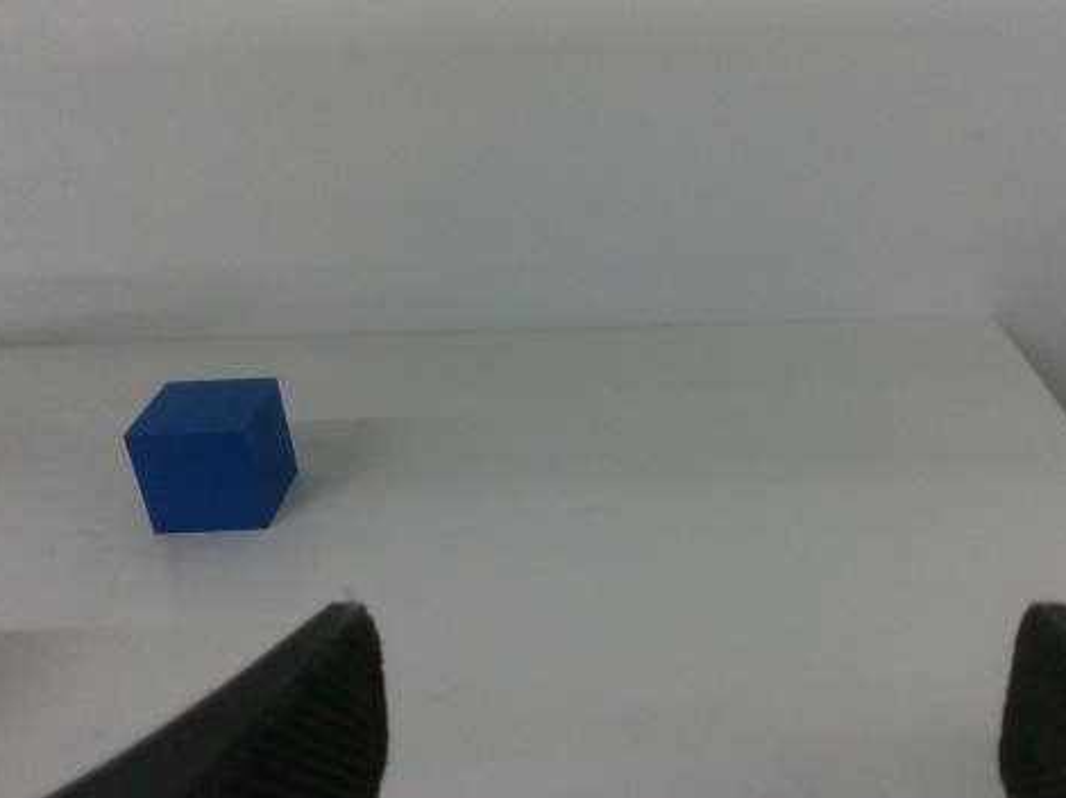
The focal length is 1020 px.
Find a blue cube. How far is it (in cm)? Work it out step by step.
Pixel: (212, 450)
Endpoints: (131, 460), (294, 451)
Size in the image = √((294 − 131)² + (460 − 451)²) = 163 px
True size ≈ 7.0 cm
Depth = focal length × true size / size in the image = 1020 × 7.0 / 163 = 43.8 cm
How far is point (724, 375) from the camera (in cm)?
58.2
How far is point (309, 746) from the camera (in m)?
0.10
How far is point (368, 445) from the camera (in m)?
0.52
